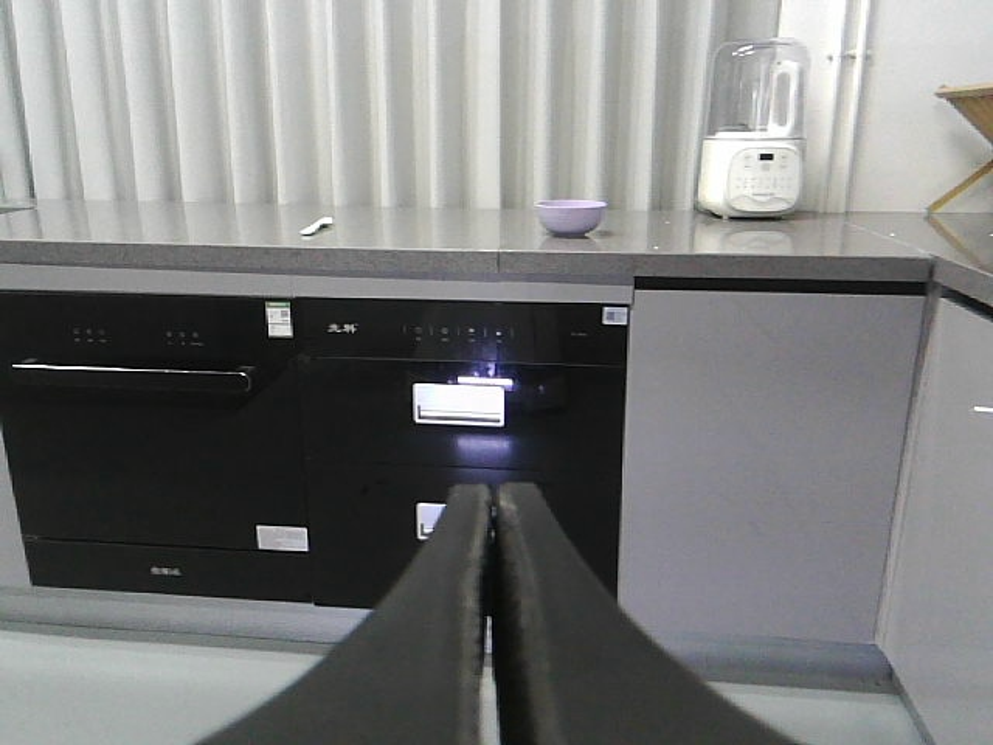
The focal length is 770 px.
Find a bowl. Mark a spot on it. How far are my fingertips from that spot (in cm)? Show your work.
Where the fingertips would meet: pixel (496, 539), depth: about 12.0 cm
Bowl: pixel (570, 218), depth: about 136.0 cm
Ahead = object depth - fingertip depth = 136.0 - 12.0 = 124.0 cm
Right of the fingertips: about 13.0 cm
Down from the fingertips: about -25.9 cm
Total distance = sqrt(ahead^2 + right^2 + down^2) = sqrt(124.0^2 + 13.0^2 + (-25.9)^2) = 127.3 cm
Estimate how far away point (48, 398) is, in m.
1.425
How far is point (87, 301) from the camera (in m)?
1.367
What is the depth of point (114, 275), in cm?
134.5
